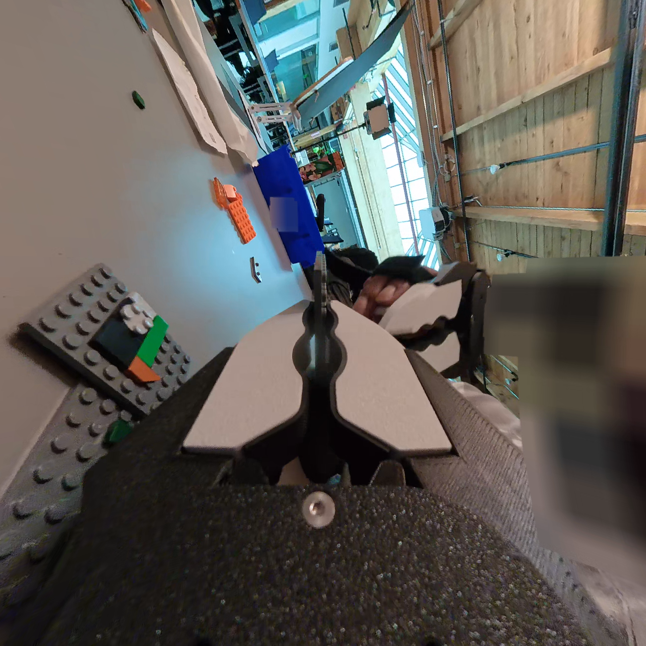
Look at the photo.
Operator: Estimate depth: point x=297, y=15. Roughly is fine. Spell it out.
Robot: four hundred fifty-four centimetres
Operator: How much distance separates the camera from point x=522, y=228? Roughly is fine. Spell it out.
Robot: three hundred seventy-five centimetres
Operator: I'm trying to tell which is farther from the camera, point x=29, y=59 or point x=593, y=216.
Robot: point x=593, y=216
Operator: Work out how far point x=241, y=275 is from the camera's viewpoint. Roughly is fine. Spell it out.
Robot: thirty centimetres
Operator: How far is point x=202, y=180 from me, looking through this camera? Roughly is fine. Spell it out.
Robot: twenty-seven centimetres
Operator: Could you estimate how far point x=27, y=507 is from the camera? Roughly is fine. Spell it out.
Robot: seven centimetres
